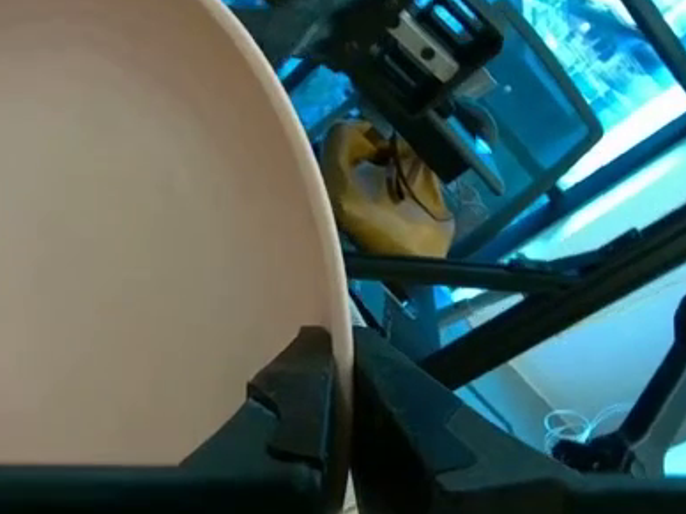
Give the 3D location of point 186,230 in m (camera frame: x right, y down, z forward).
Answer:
(-0.038, -0.006, 0.135)

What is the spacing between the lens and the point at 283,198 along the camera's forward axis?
11.7 cm

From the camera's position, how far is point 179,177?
0.438 feet

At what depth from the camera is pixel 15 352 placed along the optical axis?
0.152 metres

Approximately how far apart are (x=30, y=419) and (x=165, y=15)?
0.113m

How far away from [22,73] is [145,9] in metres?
0.045

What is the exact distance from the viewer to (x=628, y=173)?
7.238 feet

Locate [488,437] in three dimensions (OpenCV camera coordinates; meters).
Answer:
(0.016, 0.020, 0.066)

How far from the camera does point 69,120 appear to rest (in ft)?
0.464

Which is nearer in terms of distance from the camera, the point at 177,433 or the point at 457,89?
the point at 177,433

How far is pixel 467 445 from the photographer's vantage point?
0.063 m

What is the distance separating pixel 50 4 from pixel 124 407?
0.339ft

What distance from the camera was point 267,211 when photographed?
0.397 ft

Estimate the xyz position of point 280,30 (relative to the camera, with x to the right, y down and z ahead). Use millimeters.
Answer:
(-20, -73, 182)

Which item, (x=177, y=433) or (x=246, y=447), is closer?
(x=246, y=447)

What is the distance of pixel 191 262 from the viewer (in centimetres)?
13.6

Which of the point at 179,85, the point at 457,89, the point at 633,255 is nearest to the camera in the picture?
the point at 179,85

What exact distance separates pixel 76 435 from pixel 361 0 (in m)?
0.166

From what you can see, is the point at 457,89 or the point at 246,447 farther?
the point at 457,89

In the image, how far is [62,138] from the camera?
0.143 meters

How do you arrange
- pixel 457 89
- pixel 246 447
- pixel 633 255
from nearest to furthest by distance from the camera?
pixel 246 447 < pixel 457 89 < pixel 633 255

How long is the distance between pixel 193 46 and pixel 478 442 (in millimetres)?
96

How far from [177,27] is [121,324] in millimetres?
76
